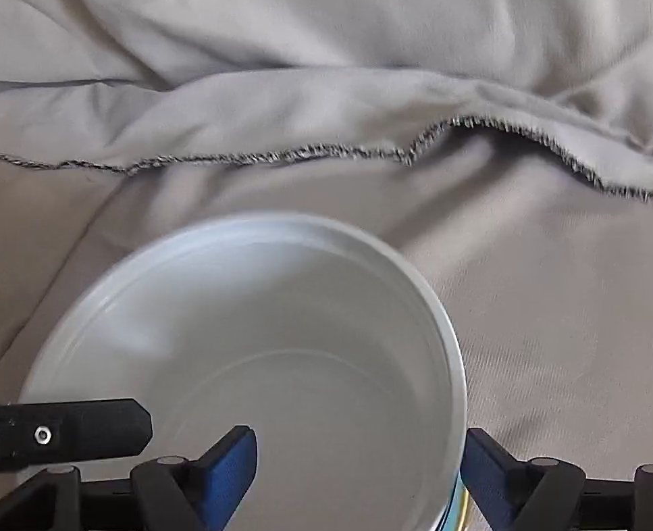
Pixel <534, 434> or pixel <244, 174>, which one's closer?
Comparing pixel <244, 174> and pixel <534, 434>, the smaller distance from the camera belongs to pixel <534, 434>.

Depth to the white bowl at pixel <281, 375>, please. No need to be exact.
From the lens, the white bowl at pixel <281, 375> is about 0.17 meters away.

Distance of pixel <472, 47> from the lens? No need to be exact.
Measured from the camera, pixel <472, 47> is 0.41 meters away.

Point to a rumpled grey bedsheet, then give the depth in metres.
<620, 369>, 0.26 meters

